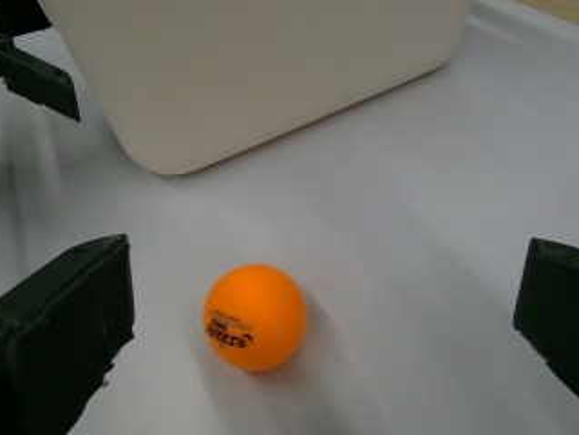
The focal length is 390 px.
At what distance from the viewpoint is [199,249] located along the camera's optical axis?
0.662 feet

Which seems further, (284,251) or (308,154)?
(308,154)

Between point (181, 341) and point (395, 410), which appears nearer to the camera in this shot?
point (395, 410)

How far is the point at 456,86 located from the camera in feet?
0.907

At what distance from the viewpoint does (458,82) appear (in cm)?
28.0

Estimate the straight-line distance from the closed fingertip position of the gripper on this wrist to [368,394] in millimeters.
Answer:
77

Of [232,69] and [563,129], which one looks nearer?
[232,69]

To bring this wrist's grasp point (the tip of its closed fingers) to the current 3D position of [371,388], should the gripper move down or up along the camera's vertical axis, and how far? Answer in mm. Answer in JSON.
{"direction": "down", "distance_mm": 60}

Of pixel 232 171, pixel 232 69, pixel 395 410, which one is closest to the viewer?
pixel 395 410

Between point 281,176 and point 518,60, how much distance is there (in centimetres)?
20.7

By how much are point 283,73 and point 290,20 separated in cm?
2.7

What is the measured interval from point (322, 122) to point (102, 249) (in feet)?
0.691

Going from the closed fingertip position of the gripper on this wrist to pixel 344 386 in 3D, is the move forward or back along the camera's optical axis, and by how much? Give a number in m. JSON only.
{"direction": "forward", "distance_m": 0.042}

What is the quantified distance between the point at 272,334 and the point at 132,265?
9.6 cm

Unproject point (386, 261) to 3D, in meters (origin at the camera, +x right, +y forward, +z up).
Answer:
(0.046, 0.189, -0.021)

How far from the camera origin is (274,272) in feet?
0.492

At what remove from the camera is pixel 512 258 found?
18.5cm

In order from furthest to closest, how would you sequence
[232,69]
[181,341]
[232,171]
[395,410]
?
[232,171] → [232,69] → [181,341] → [395,410]

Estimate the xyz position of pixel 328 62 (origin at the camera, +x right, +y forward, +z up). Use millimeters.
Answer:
(22, 221, 87)

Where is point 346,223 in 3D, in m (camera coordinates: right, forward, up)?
(0.030, 0.206, -0.003)

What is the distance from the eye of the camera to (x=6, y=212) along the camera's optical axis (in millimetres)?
229

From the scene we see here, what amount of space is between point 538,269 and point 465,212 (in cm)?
12.7

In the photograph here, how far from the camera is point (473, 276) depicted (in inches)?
7.09

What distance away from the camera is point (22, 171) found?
25.1cm

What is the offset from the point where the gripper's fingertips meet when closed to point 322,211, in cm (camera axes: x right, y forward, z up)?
(1.1, 10.0, 1.0)

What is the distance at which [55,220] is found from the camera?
8.74 inches
